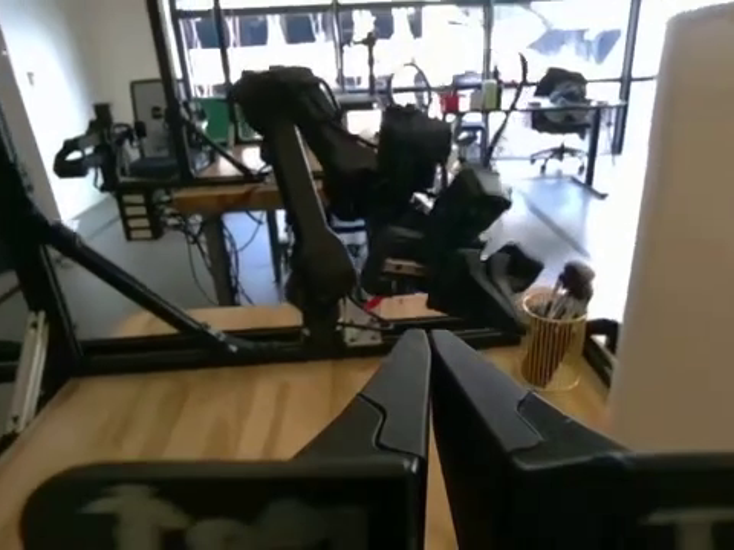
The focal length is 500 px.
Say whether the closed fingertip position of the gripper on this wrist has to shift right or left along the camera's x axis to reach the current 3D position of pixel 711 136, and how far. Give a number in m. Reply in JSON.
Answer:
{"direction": "right", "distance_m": 0.116}

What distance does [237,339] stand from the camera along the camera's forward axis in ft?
2.383

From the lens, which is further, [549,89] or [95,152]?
[549,89]

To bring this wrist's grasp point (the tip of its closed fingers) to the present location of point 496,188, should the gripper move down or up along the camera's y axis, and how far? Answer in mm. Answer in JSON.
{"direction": "up", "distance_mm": 91}

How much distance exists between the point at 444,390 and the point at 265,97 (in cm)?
60.7

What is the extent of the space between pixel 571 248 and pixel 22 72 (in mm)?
3827

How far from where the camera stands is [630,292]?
24.7cm

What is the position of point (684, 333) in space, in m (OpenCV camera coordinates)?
(0.138, 0.026, 0.209)

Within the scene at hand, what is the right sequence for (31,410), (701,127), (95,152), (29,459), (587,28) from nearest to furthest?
(701,127)
(29,459)
(31,410)
(95,152)
(587,28)

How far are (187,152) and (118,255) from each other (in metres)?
2.050

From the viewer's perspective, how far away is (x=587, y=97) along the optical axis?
4.522 meters

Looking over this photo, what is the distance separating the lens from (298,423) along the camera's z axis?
59.6 cm

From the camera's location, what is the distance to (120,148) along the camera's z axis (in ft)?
5.903

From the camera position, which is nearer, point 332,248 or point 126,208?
point 332,248

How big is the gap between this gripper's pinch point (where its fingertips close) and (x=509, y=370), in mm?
592

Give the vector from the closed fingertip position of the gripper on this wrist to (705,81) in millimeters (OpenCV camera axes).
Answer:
(114, -91, 72)

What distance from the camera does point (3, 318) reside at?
281.8cm

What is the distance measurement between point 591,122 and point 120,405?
4.839 m

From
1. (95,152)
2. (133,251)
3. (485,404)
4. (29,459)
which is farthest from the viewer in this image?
(133,251)

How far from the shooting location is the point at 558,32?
4.395 meters

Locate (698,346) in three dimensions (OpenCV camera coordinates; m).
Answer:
(0.141, 0.030, 0.204)

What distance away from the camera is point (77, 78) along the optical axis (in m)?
3.847

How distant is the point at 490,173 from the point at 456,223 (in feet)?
0.176

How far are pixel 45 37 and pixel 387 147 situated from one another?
4.144 metres

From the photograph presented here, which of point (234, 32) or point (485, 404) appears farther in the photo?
point (234, 32)

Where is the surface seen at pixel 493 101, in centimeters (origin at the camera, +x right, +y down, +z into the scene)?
(114.1, -156.5, 441.2)

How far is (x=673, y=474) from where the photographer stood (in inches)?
1.33
